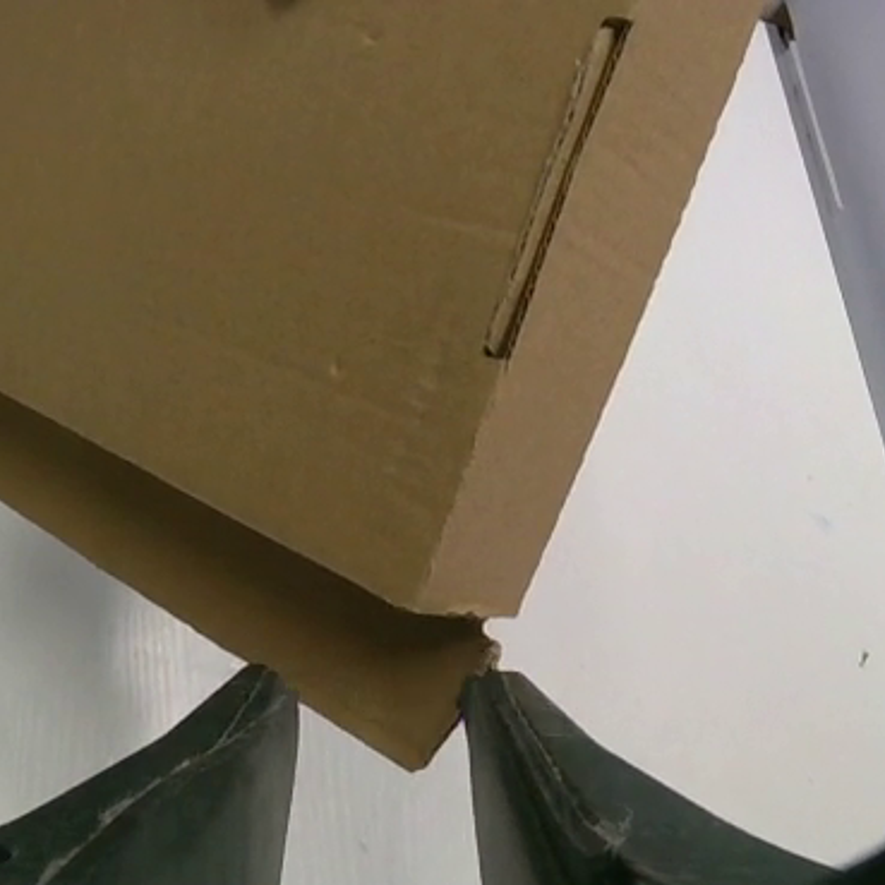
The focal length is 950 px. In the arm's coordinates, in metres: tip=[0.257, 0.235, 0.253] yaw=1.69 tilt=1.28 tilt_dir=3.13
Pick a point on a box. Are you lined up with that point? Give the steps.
Box: pixel (262, 289)
Going straight down, the gripper lands at: (326, 719)
Offset right in the image ≈ -0.024 m
Offset up in the image ≈ 0.065 m
Image right, in the arm's axes = (cos(yaw), sin(yaw)) = (cos(1.69), sin(1.69)) = (-0.119, 0.993)
Image up, in the arm's axes = (-sin(yaw), cos(yaw)) = (-0.993, -0.119)
Move = offset right × image right + offset up × image up = -0.024 × (-0.119, 0.993) + 0.065 × (-0.993, -0.119) = (-0.062, -0.032) m
Goal = tip + move = (0.257, 0.235) + (-0.062, -0.032) = (0.195, 0.203) m
Length of the move = √((-0.062)² + (-0.032)²) = 0.070 m
Lined up (within 0.02 m)? 0.070 ≥ 0.02, so no
